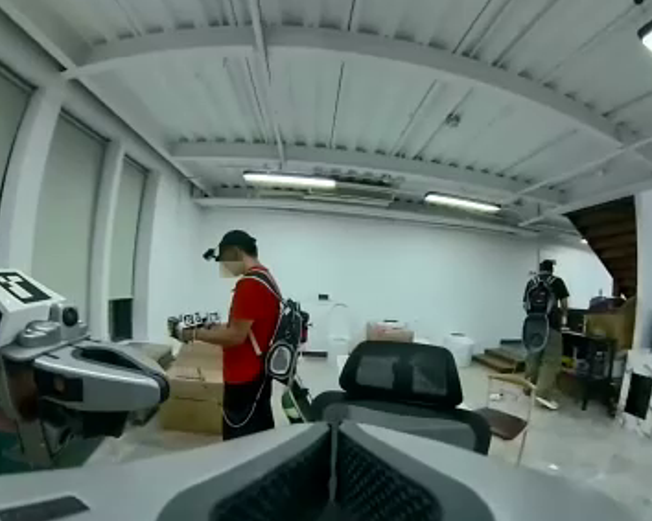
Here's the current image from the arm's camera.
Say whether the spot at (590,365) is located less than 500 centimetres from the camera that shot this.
yes
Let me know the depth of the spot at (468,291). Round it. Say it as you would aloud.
four hundred seventy-nine centimetres
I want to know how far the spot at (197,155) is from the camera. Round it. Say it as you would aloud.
three hundred twenty-three centimetres
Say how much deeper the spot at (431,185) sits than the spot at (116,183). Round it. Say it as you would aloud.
one hundred fifty-nine centimetres
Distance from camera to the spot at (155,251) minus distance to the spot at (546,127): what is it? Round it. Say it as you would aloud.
one hundred thirteen centimetres
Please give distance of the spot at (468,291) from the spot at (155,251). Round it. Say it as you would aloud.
five hundred fourteen centimetres
